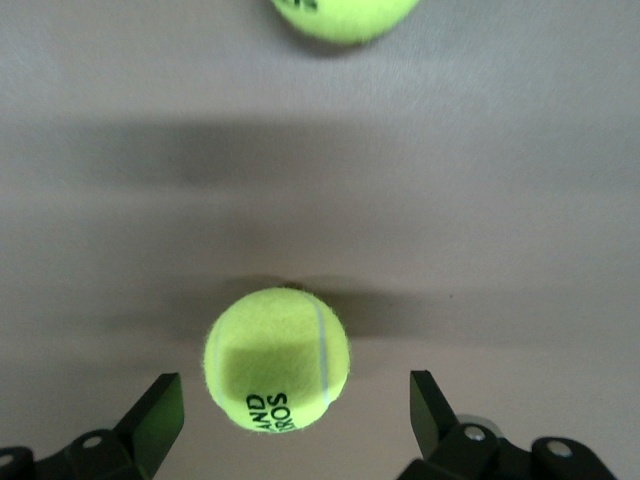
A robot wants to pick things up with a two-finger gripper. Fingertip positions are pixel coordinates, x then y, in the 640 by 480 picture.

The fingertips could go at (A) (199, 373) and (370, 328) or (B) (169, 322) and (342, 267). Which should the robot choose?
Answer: A

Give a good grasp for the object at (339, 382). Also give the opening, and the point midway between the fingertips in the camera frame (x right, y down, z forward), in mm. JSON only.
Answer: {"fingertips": [[188, 328], [371, 362]], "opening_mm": 87, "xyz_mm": [-19, 49, 181]}

